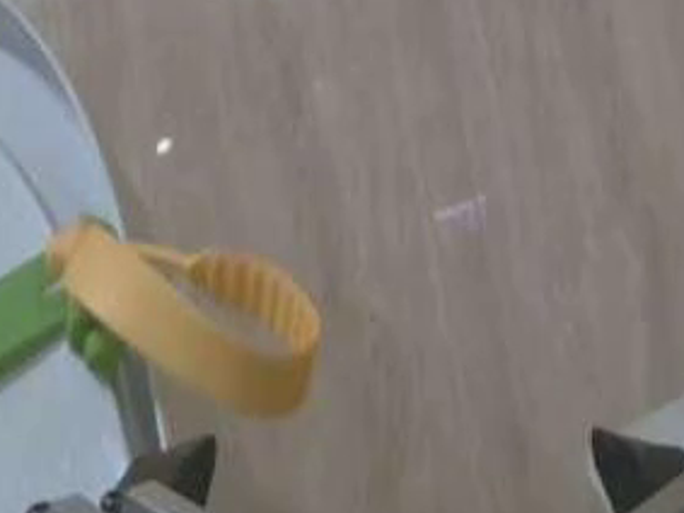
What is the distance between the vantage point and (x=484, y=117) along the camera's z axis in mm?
452

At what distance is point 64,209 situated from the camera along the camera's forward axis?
0.301 metres

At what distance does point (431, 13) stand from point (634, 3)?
4.58 inches

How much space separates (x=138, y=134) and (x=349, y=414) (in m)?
0.195

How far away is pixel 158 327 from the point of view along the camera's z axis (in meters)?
0.221

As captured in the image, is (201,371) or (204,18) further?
(204,18)

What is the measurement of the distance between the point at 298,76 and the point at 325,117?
0.086ft

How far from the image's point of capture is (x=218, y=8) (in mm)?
503

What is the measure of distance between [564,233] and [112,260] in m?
0.285

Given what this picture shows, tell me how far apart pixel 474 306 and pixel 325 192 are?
10.1cm

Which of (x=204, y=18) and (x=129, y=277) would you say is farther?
(x=204, y=18)

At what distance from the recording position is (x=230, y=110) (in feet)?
1.616

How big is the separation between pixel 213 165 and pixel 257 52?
0.059m

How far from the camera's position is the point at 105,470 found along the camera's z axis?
0.852 feet

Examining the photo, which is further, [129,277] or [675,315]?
[675,315]

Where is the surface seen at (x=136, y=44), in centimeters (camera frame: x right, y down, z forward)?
(-13.5, -10.7, 52.7)

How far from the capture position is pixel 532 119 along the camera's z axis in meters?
0.446

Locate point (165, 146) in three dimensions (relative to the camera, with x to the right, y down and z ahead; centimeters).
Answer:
(-11.1, -5.4, 50.6)

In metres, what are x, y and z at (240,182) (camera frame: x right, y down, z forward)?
(-0.061, -0.035, 0.483)

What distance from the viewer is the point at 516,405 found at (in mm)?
441

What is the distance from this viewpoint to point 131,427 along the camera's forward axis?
10.44 inches
